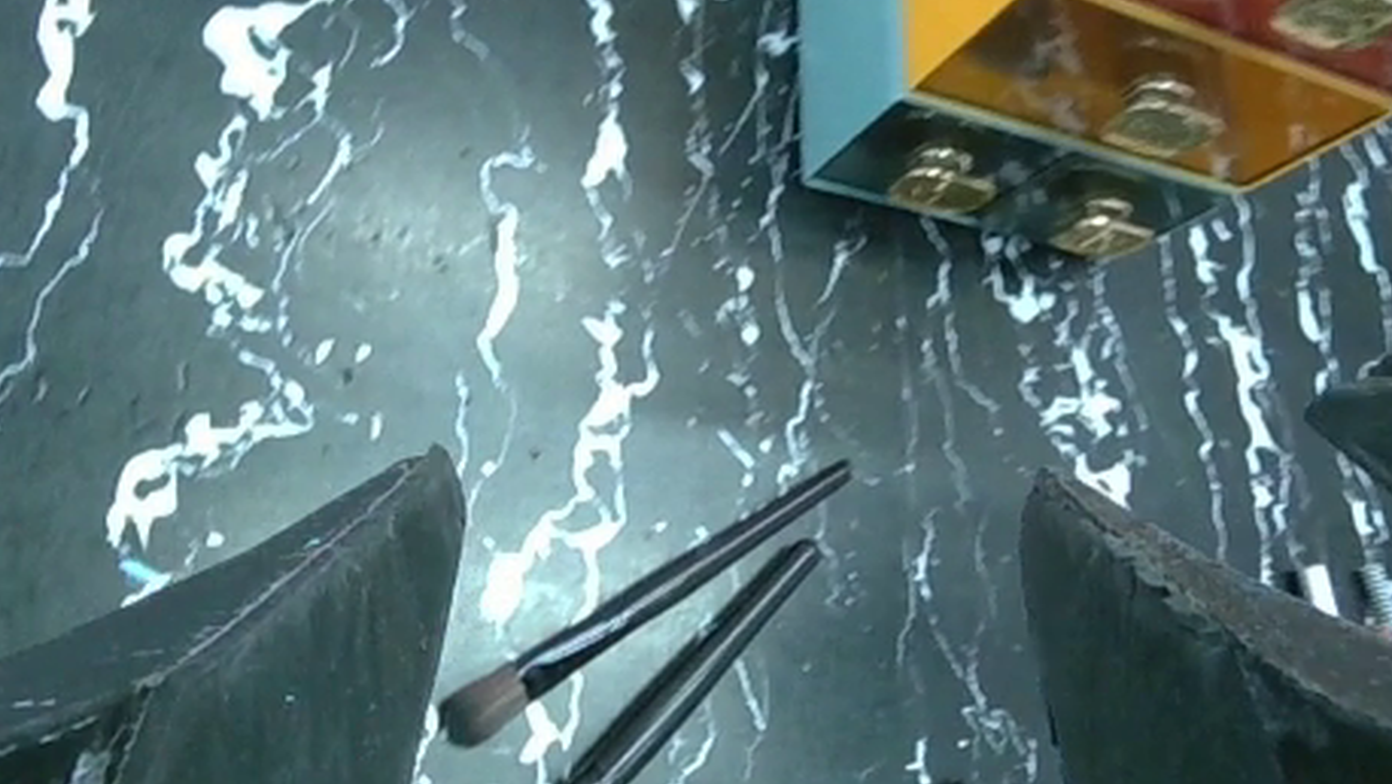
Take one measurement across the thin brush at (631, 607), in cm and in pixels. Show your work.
Actual size ≈ 16.5 cm
Edges: (444, 733), (846, 465)
Apparent size = sqrt((846 - 444)^2 + (733 - 465)^2) = 483 px
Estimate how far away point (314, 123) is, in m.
0.390
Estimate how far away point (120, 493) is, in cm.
33.0
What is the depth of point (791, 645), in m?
0.408
